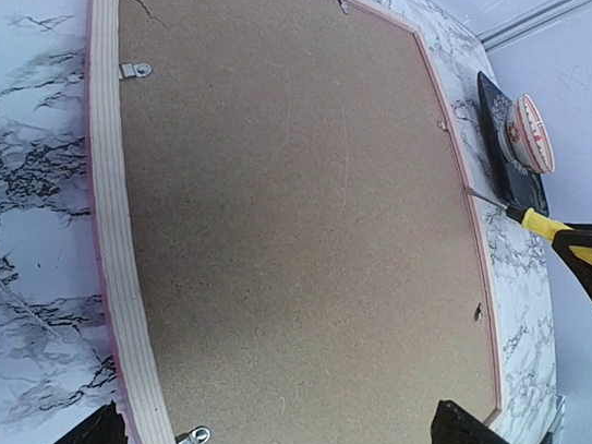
If you covered the right half of this photo with your hand, would most of the metal clip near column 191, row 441 still be visible? yes
Sharing only one half of the picture, left or right, which half would mostly show the metal clip? left
